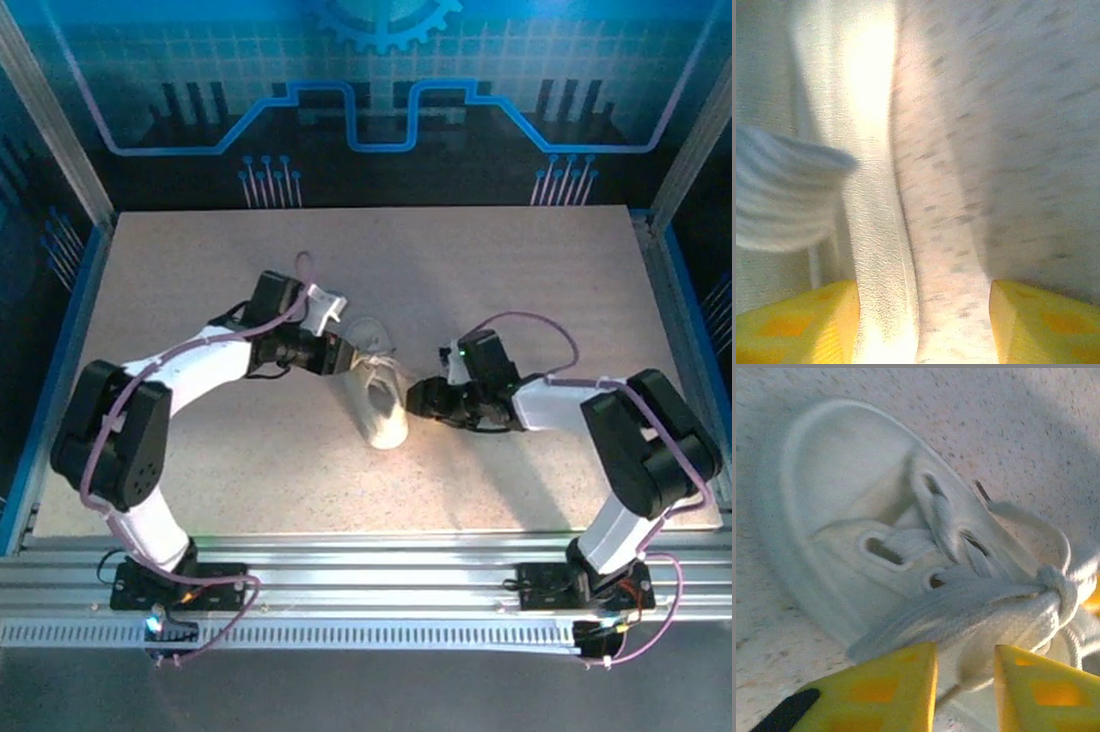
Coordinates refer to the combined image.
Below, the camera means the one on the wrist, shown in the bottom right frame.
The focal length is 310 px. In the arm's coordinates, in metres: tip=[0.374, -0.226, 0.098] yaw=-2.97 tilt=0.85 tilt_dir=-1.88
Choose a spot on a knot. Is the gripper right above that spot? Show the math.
Knot: pixel (1062, 588)
Where the gripper would land: (963, 660)
Offset right in the image: about 0.029 m
Offset up in the image: about 0.022 m
Image right, in the arm's axes = (cos(yaw), sin(yaw)) = (cos(-2.97), sin(-2.97)) = (-0.985, -0.171)
Image up, in the arm's axes = (-sin(yaw), cos(yaw)) = (0.171, -0.985)
Move = offset right * image right + offset up * image up = 0.029 * (-0.985, -0.171) + 0.022 * (0.171, -0.985) = (-0.025, -0.027) m
New position = tip + move = (0.374, -0.226) + (-0.025, -0.027) = (0.349, -0.253) m
Distance to move = sqrt((-0.025)^2 + (-0.027)^2) = 0.037 m
Lined up (within 0.02 m)? 0.037 >= 0.02, so no
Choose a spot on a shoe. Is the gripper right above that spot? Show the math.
Shoe: pixel (842, 516)
Where the gripper would land: (963, 660)
Offset right in the image: about -0.036 m
Offset up in the image: about 0.053 m
Image right, in the arm's axes = (cos(yaw), sin(yaw)) = (cos(-2.97), sin(-2.97)) = (-0.985, -0.171)
Image up, in the arm's axes = (-sin(yaw), cos(yaw)) = (0.171, -0.985)
Move = offset right * image right + offset up * image up = -0.036 * (-0.985, -0.171) + 0.053 * (0.171, -0.985) = (0.045, -0.046) m
New position = tip + move = (0.374, -0.226) + (0.045, -0.046) = (0.419, -0.272) m
Distance to move = sqrt(0.045^2 + (-0.046)^2) = 0.064 m
Lined up (within 0.02 m)? 0.064 >= 0.02, so no
